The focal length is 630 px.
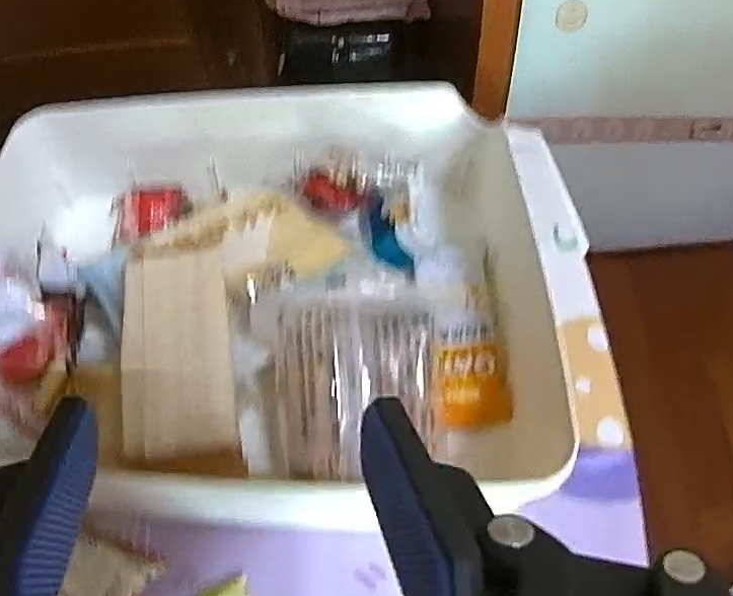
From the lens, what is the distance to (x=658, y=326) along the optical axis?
1189 millimetres

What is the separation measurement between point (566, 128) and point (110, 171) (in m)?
0.787

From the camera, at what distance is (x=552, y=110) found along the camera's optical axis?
93.5 centimetres

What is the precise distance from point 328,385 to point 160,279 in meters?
0.105

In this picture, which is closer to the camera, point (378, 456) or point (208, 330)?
point (378, 456)

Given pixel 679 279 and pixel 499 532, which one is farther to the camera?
pixel 679 279

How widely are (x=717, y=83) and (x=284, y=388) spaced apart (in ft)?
3.240

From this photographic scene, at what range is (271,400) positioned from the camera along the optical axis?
1.061ft

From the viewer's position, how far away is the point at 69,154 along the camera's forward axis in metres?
0.388

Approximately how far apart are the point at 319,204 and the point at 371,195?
3.3 centimetres

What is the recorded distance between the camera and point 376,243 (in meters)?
0.376

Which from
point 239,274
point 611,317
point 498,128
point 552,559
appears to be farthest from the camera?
point 611,317

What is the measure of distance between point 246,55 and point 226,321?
1.287 metres

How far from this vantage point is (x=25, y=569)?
2.69 inches

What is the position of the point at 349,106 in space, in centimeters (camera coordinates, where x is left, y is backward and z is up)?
(0.8, -37.6, 11.9)

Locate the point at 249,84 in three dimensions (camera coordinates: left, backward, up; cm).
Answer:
(28.5, -149.1, 54.2)

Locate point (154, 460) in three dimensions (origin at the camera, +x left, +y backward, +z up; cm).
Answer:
(9.3, -26.3, -7.5)

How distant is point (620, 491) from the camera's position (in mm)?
322

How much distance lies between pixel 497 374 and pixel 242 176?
0.218m

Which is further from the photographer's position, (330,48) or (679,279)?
(679,279)

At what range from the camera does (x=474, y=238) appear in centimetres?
40.2

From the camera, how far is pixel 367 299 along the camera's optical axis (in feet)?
1.003

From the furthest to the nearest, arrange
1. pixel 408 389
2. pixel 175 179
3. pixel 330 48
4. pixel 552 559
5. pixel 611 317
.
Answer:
pixel 611 317 > pixel 330 48 > pixel 175 179 > pixel 408 389 > pixel 552 559
